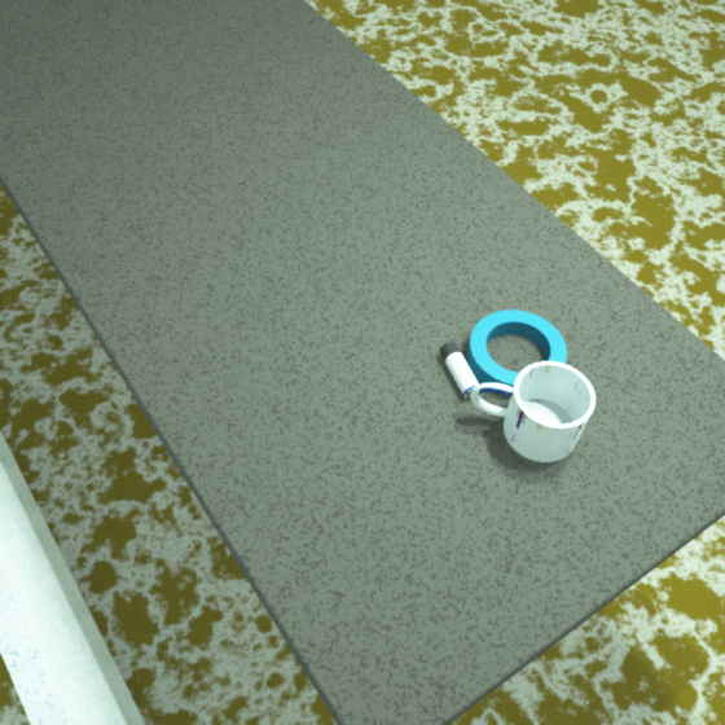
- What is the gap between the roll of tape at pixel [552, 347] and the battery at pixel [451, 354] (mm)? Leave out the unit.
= 6
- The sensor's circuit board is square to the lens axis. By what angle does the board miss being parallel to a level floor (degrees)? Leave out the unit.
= 37
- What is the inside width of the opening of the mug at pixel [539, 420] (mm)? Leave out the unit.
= 77
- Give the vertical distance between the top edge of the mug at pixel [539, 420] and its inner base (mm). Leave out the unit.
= 65
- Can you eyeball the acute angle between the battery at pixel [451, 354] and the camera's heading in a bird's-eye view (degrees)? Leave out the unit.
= 24
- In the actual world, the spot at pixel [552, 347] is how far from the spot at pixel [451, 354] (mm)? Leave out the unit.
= 119
